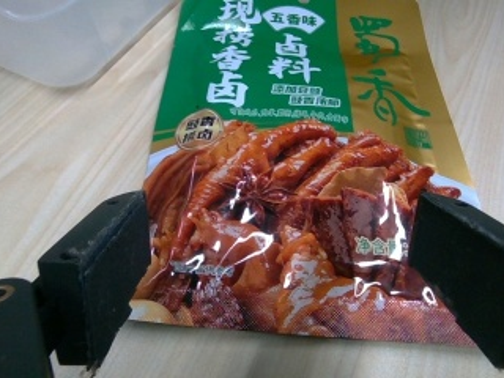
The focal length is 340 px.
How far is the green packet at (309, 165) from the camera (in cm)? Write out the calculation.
True span ≈ 15.7 cm
Edge pixels: (150, 156), (468, 174)
Apparent span = √((468 - 150)² + (174 - 156)²) = 319 px
Depth = focal length · true span / apparent span = 340 · 15.7 / 319 = 16.7 cm
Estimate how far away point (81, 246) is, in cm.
6.7
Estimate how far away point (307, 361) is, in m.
0.128
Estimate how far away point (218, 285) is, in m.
0.135
